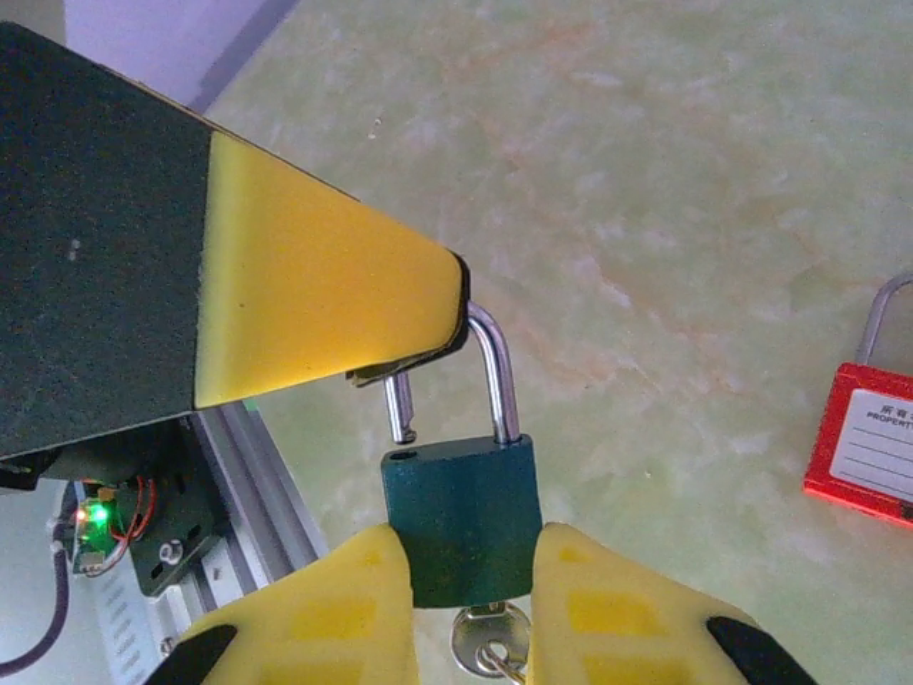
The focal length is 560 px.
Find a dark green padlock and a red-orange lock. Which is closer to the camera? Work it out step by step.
Dark green padlock: at (464, 514), depth ≈ 8.3 cm
Red-orange lock: at (860, 470), depth ≈ 17.4 cm
Compare the depths: 8.3 < 17.4
Closer: dark green padlock
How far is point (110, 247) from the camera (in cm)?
6.9
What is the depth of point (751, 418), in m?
0.21
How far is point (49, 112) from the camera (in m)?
0.07
